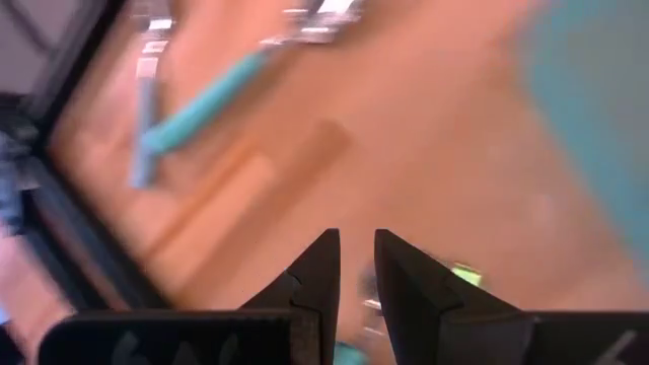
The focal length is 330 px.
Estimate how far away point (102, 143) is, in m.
0.285
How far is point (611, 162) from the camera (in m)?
0.173
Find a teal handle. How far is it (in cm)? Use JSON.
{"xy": [174, 131], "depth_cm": 24.4}
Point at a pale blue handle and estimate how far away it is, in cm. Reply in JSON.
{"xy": [143, 167], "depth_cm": 27.1}
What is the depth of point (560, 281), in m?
0.186
